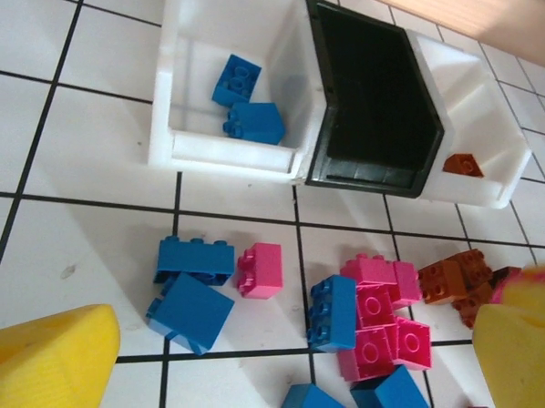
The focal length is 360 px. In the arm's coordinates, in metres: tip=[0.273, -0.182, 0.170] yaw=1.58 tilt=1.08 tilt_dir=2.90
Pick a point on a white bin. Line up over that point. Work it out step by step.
White bin: at (228, 148)
Going straight down, the gripper lands at: (182, 375)
Offset right in the picture ≈ 0.002 m
Offset up in the picture ≈ 0.146 m
Picture right, in the arm's axes = (cos(yaw), sin(yaw)) = (cos(1.58), sin(1.58)) = (-0.009, 1.000)
Picture up, in the arm's axes = (-sin(yaw), cos(yaw)) = (-1.000, -0.009)
Move = offset right × picture right + offset up × picture up = 0.002 × (-0.009, 1.000) + 0.146 × (-1.000, -0.009) = (-0.146, 0.001) m
Goal = tip + move = (0.273, -0.182) + (-0.146, 0.001) = (0.127, -0.181) m
Distance to move = √((-0.146)² + 0.001²) = 0.146 m
Lined up before the move (within 0.02 m)? 0.146 ≥ 0.02, so no
